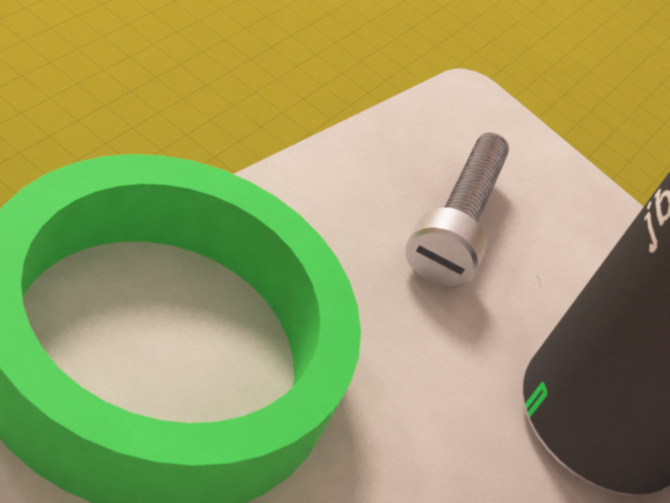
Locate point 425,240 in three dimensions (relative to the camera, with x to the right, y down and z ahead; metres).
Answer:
(0.027, -0.003, 0.345)

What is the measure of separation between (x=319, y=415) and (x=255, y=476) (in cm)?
2.1

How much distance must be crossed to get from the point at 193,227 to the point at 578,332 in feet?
0.361

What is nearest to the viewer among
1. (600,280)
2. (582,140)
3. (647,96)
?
(600,280)

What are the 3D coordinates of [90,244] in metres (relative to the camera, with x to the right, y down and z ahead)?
(-0.068, -0.002, 0.322)

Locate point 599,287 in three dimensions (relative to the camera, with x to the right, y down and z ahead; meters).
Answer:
(0.069, 0.009, 0.301)

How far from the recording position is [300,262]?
1.023 ft

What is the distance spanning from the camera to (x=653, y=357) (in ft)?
0.934

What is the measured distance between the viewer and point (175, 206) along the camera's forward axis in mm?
321

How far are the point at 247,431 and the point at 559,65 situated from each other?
24.9 centimetres

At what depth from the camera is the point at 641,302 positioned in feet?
0.927

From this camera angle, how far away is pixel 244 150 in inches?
14.57

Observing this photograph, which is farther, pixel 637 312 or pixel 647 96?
pixel 647 96

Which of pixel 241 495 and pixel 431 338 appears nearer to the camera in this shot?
pixel 241 495

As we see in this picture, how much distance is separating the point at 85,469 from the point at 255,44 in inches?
7.56

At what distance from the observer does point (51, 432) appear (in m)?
0.259

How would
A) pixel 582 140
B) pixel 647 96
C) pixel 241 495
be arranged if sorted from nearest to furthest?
pixel 241 495
pixel 582 140
pixel 647 96

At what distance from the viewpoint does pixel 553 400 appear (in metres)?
0.316

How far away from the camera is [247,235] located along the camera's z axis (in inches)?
12.71

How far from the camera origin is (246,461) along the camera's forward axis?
26.6cm

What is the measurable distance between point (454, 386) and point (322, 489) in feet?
0.186

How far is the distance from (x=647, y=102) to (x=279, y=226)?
21.0 centimetres
